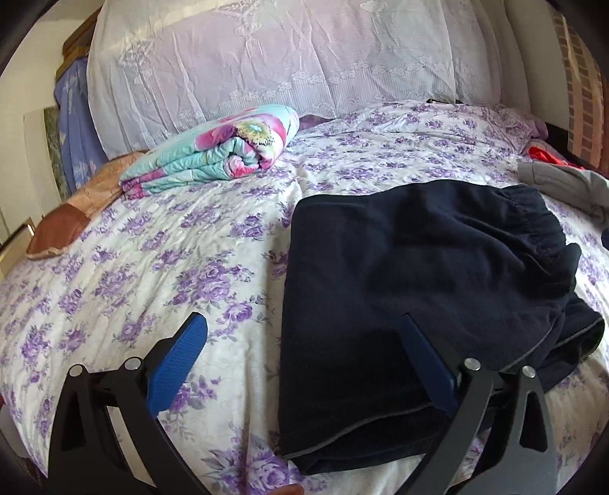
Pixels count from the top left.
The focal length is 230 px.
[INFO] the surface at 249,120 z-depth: 440 millimetres
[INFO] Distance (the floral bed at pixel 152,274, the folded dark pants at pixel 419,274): 256 millimetres
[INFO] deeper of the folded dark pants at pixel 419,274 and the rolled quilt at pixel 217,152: the rolled quilt
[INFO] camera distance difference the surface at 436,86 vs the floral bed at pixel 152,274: 332 millimetres
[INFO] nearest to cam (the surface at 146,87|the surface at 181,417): the surface at 181,417
